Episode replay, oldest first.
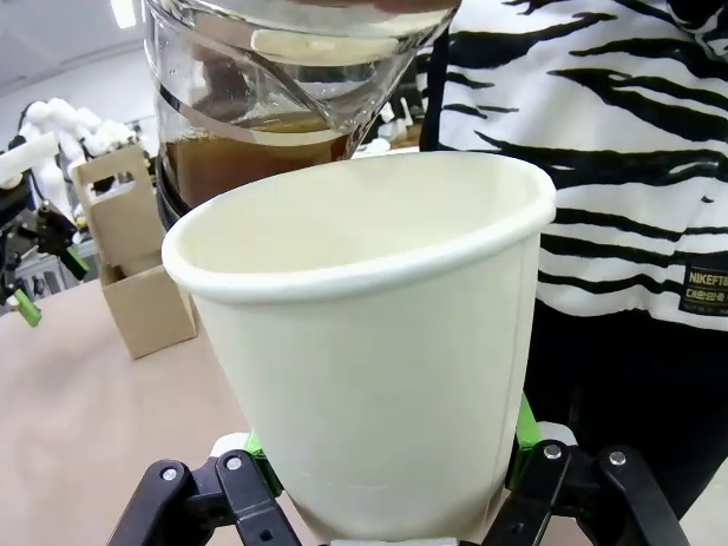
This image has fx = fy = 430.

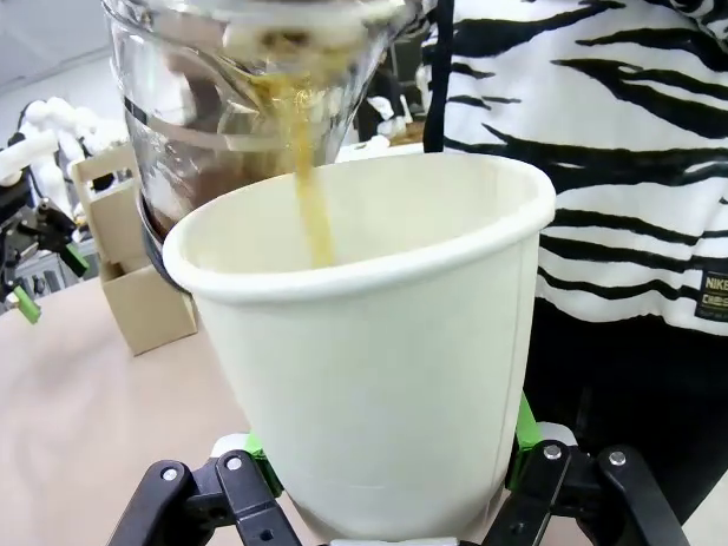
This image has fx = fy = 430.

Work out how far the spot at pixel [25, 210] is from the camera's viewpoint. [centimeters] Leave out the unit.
35.3
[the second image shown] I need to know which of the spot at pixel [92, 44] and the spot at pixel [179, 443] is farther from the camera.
spot at pixel [92, 44]
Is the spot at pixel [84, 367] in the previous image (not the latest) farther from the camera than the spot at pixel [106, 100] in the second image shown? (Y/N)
N
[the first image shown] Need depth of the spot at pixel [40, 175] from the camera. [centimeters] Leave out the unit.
159.0
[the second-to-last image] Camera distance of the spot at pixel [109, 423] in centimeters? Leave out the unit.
32.8
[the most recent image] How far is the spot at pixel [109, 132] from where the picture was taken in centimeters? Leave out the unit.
181.0
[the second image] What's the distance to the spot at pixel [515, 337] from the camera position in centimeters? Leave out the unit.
7.6
